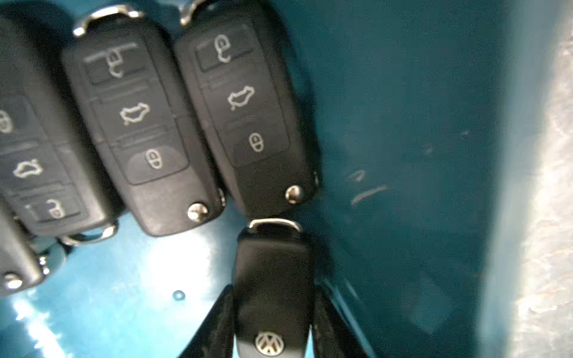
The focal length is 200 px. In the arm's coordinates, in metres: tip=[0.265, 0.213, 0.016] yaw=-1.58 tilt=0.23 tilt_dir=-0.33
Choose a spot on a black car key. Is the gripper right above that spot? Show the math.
Black car key: pixel (272, 279)
Where the gripper would land: (277, 293)
Offset right in the image ≈ -0.002 m
Offset up in the image ≈ 0.017 m
Image right, in the arm's axes = (cos(yaw), sin(yaw)) = (cos(-1.58), sin(-1.58)) = (-0.009, -1.000)
Image up, in the arm's axes = (-sin(yaw), cos(yaw)) = (1.000, -0.009)
Move = offset right · image right + offset up · image up = -0.002 · (-0.009, -1.000) + 0.017 · (1.000, -0.009) = (0.017, 0.002) m
New position = tip + move = (0.265, 0.213) + (0.017, 0.002) = (0.282, 0.215) m
Distance to move = √(0.017² + 0.002²) = 0.017 m
Lined up (within 0.02 m)? 0.017 < 0.02, so yes
